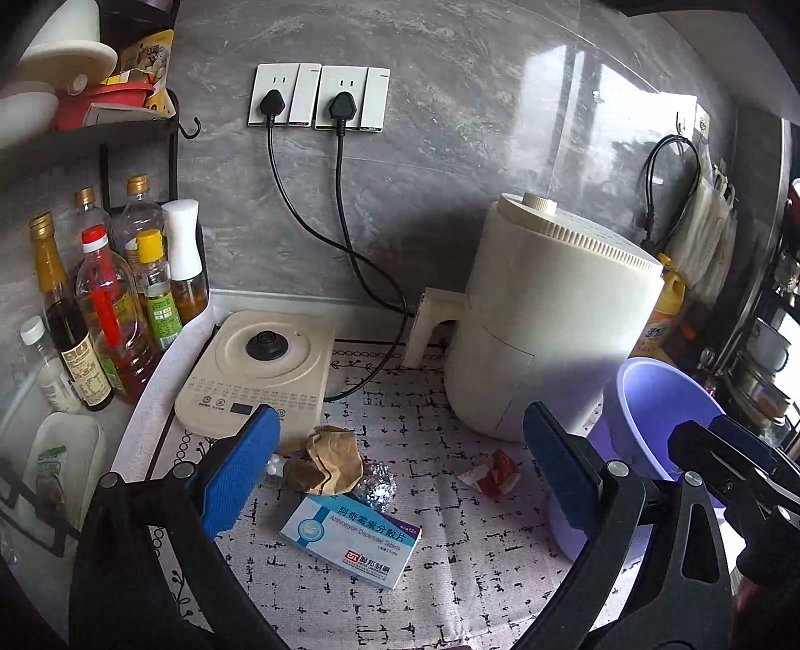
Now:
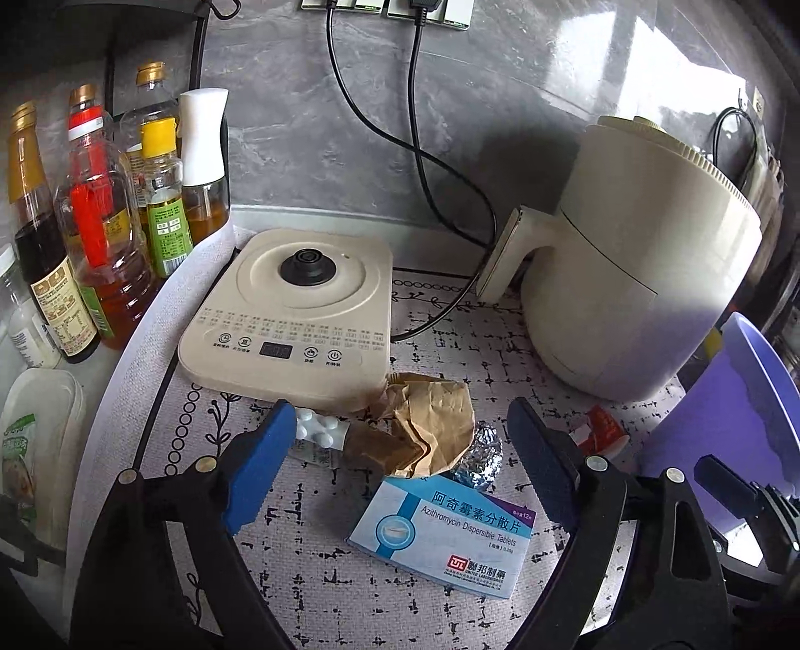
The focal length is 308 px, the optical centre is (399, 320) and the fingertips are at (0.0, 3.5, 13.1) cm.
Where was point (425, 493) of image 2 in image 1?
[333, 506]
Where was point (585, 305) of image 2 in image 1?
[478, 369]
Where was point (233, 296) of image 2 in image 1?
[213, 368]
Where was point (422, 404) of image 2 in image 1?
[325, 446]
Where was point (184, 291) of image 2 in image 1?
[177, 362]
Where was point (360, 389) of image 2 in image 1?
[297, 437]
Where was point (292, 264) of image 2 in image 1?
[255, 343]
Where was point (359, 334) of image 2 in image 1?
[299, 397]
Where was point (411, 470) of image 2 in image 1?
[320, 489]
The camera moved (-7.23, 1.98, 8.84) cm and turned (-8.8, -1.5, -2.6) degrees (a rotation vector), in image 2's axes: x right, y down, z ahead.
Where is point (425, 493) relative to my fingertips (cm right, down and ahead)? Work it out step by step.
Match in image 1: (333, 506)
Lens distortion: too large to triangulate
Depth ≈ 16.3 cm
Right of the camera ≈ 1.6 cm
Down from the camera ≈ 10.3 cm
From the fingertips = (right, down, depth) − fingertips = (1.6, 10.3, 16.3) − (0.0, 3.5, 13.1) = (1.6, 6.8, 3.2) cm
Between the fingers? no
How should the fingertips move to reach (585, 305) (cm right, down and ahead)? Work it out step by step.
Match in image 1: (478, 369)
Lens distortion: too large to triangulate
Depth ≈ 23.3 cm
Right of the camera ≈ 16.2 cm
Down from the camera ≈ -1.3 cm
From the fingertips = (right, down, depth) − fingertips = (16.2, -1.3, 23.3) − (0.0, 3.5, 13.1) = (16.2, -4.8, 10.2) cm
Between the fingers? no
